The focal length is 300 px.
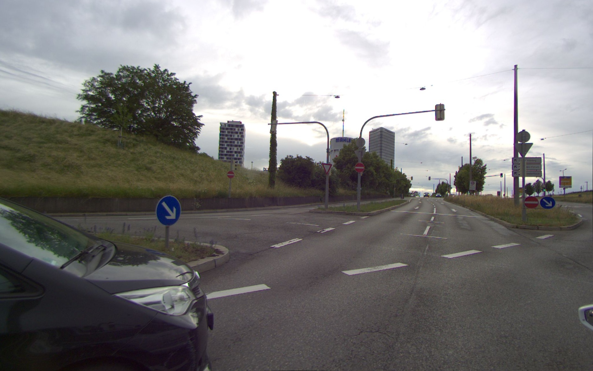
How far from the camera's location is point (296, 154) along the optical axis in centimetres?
3867

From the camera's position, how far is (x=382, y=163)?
76.2 meters

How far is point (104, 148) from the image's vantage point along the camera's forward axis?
87.2ft

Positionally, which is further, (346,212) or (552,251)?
(346,212)

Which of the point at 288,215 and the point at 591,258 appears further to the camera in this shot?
the point at 288,215

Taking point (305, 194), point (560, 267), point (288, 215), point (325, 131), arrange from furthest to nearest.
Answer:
point (305, 194), point (325, 131), point (288, 215), point (560, 267)

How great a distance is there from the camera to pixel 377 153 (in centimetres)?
6813

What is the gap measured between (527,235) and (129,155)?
28.1 metres

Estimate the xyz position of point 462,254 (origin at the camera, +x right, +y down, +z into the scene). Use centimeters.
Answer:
(396, 156, 736)

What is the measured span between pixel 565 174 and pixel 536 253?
76056 millimetres

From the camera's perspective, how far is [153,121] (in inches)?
1467

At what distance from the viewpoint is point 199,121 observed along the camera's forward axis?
40.8 meters

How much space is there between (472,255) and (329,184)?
34.3 meters

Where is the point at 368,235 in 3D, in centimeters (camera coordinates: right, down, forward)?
(227, 150, 987)

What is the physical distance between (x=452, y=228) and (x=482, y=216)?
29.0 feet

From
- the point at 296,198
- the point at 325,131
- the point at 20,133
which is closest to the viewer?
the point at 325,131

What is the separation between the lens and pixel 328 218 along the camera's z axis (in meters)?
14.6

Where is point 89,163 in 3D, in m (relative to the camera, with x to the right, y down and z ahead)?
(-15.84, -1.76, 23.05)

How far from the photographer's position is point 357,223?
13.0 m

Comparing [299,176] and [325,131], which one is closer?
[325,131]

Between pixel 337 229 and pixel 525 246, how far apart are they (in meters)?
5.70

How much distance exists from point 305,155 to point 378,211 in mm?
19670

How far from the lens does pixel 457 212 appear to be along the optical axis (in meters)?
21.6
